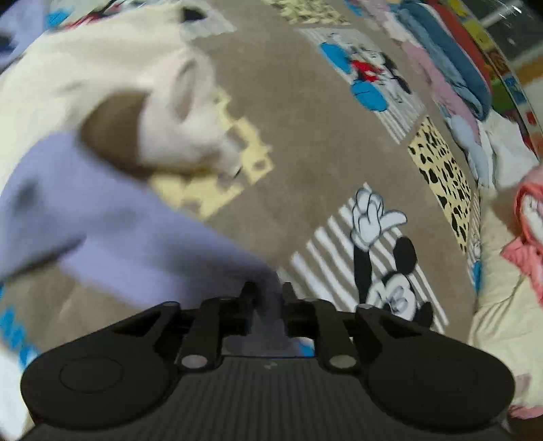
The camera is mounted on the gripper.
Prompt: is pixel (223, 219) more distant from the lens than pixel (463, 205)
1. Yes
2. No
Response: 2.

Prompt: Pixel (415, 85) to pixel (296, 315), how far?
1. 800 millimeters
2. 1680 millimeters
3. 2435 millimeters
4. 1159 millimeters
Response: 1.

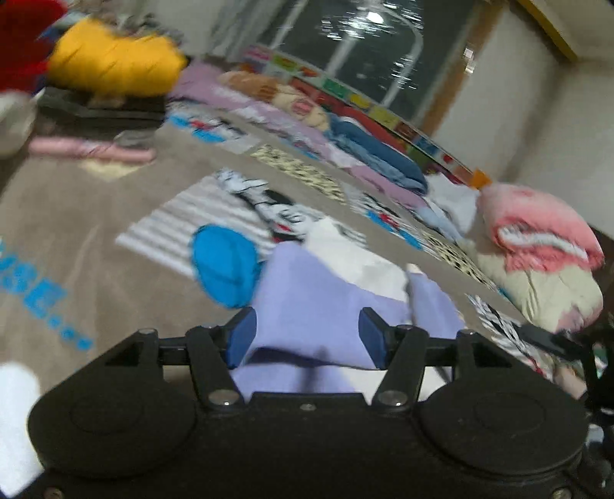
Prompt: is pixel (330, 103) more distant from the lens than pixel (217, 379)
1. Yes
2. No
Response: 1.

Prompt: Pixel (302, 131) to pixel (428, 93), how far?
1. 585 millimeters
2. 1053 millimeters
Response: 2.

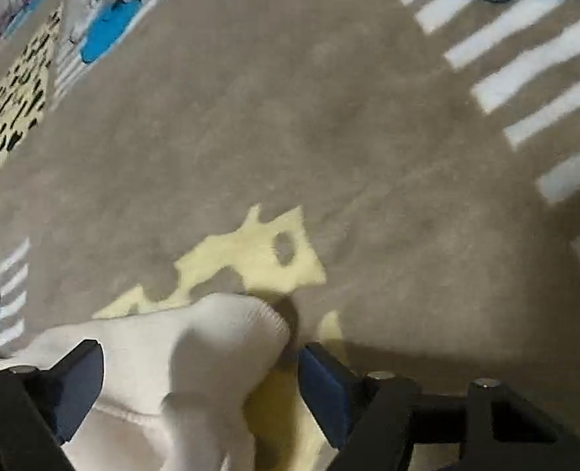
Prompt: is pixel (224, 228) more distant from the lens than pixel (423, 340)
1. Yes
2. No
Response: 1.

Prompt: Pixel (224, 228) to pixel (55, 300), how far?
1. 67 millimeters
2. 302 millimeters
3. 142 millimeters
Response: 3.

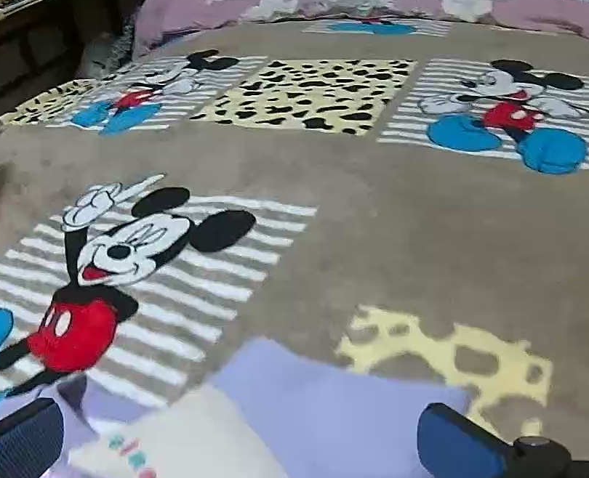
Prompt: is pixel (181, 296) more distant from the lens than pixel (168, 113)
1. Yes
2. No
Response: 2.

Prompt: Pixel (181, 296) to pixel (585, 201), how far?
1. 366 millimeters
2. 770 millimeters
3. 174 millimeters
Response: 1.

